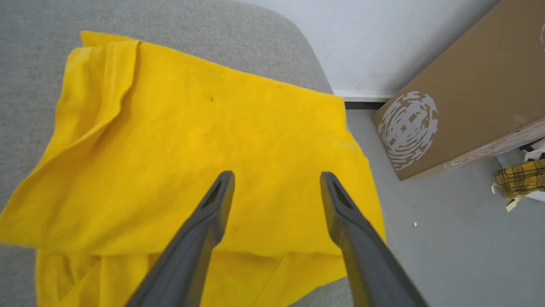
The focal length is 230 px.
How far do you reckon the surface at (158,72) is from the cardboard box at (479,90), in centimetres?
63.1 cm
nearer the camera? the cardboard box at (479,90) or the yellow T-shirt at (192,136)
the yellow T-shirt
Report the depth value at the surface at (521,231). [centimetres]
74.2 cm
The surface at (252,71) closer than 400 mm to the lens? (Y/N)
Y
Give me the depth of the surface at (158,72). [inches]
5.8 in
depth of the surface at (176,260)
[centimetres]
6.5 cm
